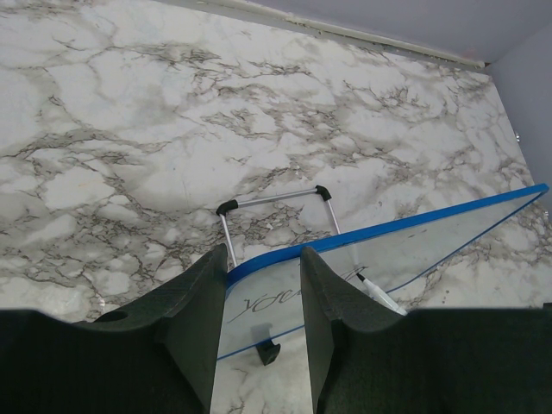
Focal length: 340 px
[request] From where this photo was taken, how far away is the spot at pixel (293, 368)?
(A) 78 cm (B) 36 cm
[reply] B
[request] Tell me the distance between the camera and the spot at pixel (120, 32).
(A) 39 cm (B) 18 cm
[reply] A
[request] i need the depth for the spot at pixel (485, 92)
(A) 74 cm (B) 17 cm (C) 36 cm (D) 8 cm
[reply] A
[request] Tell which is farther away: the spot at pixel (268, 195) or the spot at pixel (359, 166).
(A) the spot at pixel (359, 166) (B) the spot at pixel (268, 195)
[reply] A
